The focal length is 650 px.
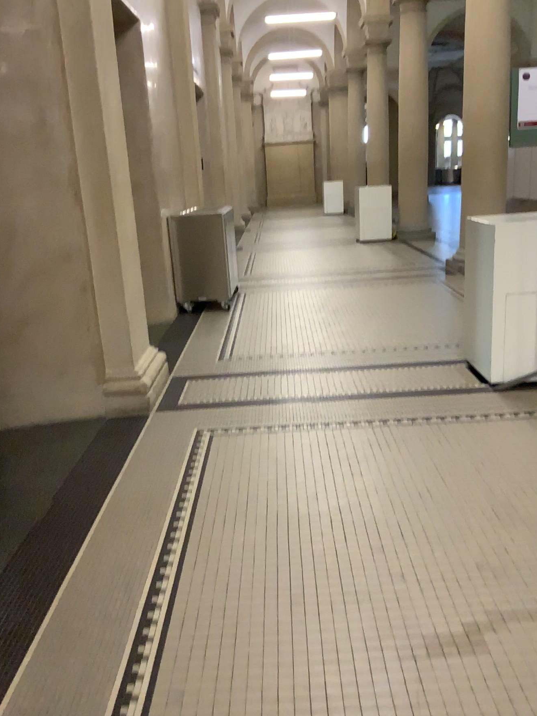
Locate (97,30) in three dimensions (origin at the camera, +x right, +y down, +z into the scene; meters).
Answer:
(-0.93, -1.77, 3.49)

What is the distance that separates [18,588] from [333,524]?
119 centimetres

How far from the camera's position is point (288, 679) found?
1834 mm

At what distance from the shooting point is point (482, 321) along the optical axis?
4.07m

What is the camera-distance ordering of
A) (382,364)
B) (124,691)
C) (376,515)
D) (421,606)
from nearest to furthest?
(124,691) → (421,606) → (376,515) → (382,364)

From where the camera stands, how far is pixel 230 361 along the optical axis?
16.0 ft

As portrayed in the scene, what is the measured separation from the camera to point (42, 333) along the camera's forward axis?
3.75m

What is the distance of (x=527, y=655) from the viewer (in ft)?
6.11

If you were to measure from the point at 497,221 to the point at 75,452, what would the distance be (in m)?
2.72

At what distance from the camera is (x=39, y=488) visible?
122 inches

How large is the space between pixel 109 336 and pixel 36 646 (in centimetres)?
219

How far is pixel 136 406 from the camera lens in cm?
405

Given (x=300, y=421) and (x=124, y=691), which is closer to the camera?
(x=124, y=691)

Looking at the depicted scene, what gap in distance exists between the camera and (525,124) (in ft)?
11.3

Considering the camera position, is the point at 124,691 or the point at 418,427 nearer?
the point at 124,691

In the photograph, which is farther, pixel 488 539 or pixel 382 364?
pixel 382 364

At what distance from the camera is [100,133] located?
362 centimetres

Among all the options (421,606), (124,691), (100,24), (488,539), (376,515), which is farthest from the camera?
(100,24)

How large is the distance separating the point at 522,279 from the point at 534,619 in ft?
7.54

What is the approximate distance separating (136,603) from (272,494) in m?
0.85

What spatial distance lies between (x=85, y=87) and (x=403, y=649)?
3.16 metres

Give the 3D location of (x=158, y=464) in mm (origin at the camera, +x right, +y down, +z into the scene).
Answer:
(-551, 529, 3254)

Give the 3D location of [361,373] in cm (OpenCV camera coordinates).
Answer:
(64, 10, 445)
